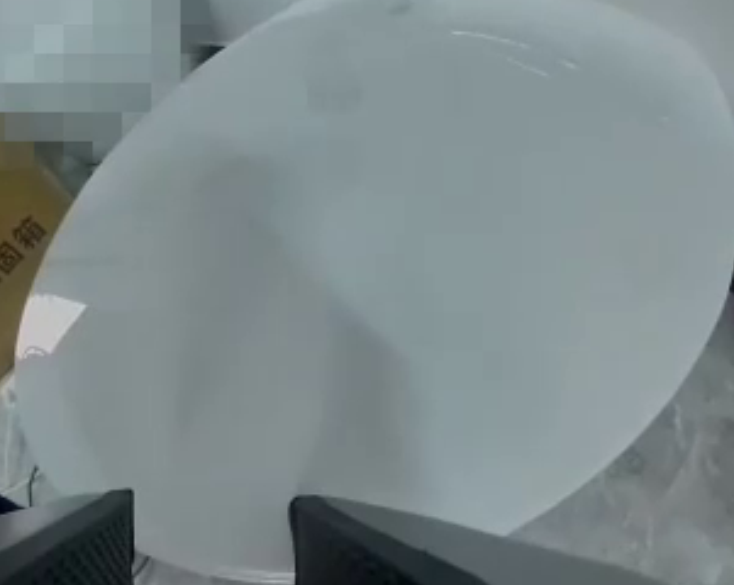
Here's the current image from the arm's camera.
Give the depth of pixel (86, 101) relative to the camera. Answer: 31.7in
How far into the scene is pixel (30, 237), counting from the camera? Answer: 20.5in
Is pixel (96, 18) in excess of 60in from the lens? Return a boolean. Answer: False
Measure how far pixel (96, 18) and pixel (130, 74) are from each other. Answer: 7.6in
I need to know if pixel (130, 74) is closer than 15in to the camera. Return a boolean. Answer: False
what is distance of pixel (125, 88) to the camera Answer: 34.0in
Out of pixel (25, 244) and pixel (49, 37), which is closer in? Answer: Pixel (25, 244)
